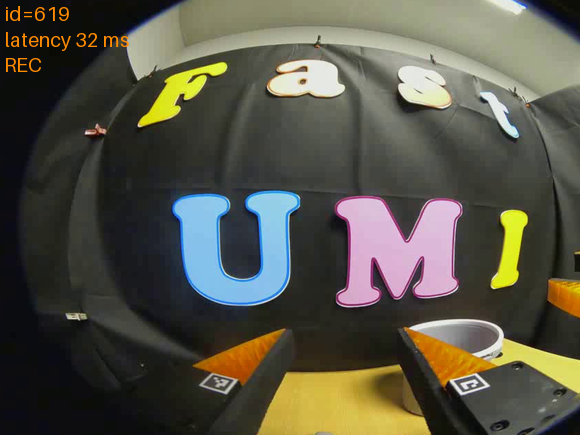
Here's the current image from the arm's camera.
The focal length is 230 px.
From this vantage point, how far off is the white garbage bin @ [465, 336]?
approx. 28.1 cm
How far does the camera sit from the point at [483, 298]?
approx. 40.4 cm
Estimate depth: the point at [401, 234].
approx. 44.7 cm
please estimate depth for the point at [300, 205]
approx. 47.8 cm
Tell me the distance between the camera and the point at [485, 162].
approx. 44.0 cm
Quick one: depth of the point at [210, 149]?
approx. 50.5 cm
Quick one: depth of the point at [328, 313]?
approx. 45.7 cm
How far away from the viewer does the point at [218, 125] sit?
approx. 51.4 cm
